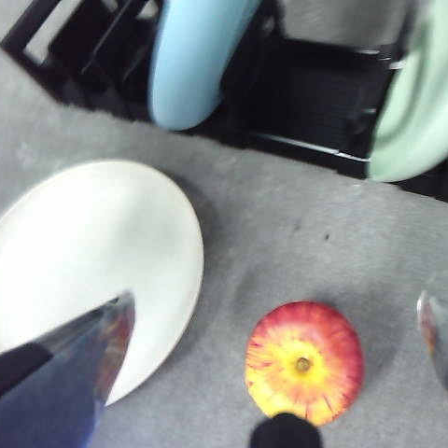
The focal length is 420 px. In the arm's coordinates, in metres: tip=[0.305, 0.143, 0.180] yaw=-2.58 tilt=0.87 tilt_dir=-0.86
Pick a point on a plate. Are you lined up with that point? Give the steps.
Plate: at (108, 228)
Spot straight below the gripper: (310, 362)
Gap right in the image: about -0.172 m
Gap up in the image: about 0.120 m
Image right, in the arm's axes = (cos(yaw), sin(yaw)) = (cos(-2.58), sin(-2.58)) = (-0.846, -0.533)
Image up, in the arm's axes = (-sin(yaw), cos(yaw)) = (0.533, -0.846)
Move = gap right * image right + gap up * image up = -0.172 * (-0.846, -0.533) + 0.120 * (0.533, -0.846) = (0.209, -0.010) m
Target = tip + move = (0.305, 0.143) + (0.209, -0.010) = (0.514, 0.133) m
Length of the move = sqrt(0.209^2 + (-0.010)^2) = 0.209 m
Lined up (within 0.02 m)? 0.209 >= 0.02, so no
